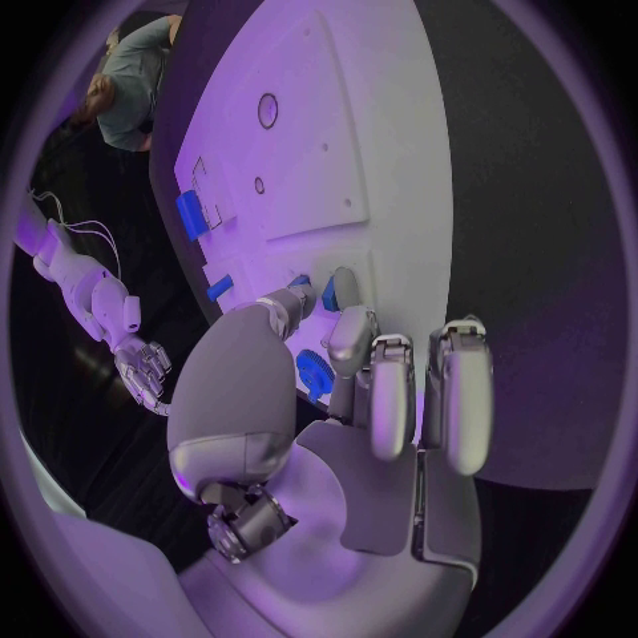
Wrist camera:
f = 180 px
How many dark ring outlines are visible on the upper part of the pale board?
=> Two ring outlines
Estimate how far the surface at x=330, y=120 lies from the surface at x=368, y=186 in the physical scene.
=> Straight line: 0.041 metres.
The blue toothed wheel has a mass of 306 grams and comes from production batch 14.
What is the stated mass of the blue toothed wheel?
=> The stated mass of the blue toothed wheel is 306 grams.
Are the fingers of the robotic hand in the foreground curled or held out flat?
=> The fingers of the foreground robotic hand are curled.
Please compute the straight-line distance between the peg at x=331, y=298 and the surface at x=230, y=279.
=> Close to 0.188 metres.
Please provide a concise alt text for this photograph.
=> A robotic hand reaches over a pale work surface holding several blue parts, with a second robotic arm and a person to the left.
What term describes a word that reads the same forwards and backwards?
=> Such a word is called a palindrome.
